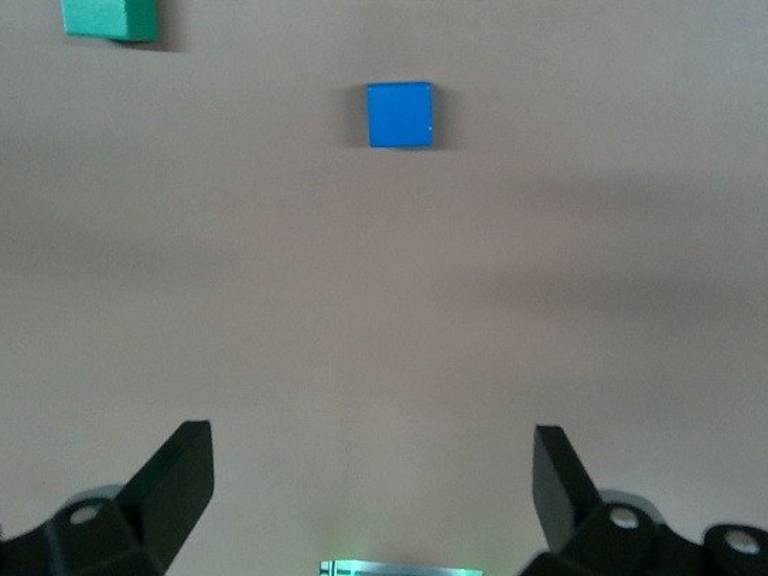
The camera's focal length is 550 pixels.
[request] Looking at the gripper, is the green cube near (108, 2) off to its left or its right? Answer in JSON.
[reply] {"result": "left"}
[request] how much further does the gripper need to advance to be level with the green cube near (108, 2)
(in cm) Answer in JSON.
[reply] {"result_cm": 26.9}
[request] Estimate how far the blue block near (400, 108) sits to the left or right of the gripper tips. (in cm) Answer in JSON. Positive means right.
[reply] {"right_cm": 0.2}
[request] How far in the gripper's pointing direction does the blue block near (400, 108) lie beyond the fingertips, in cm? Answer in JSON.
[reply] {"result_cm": 28.3}
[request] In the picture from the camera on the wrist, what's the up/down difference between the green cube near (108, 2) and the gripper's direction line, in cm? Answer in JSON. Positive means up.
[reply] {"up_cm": 20.7}
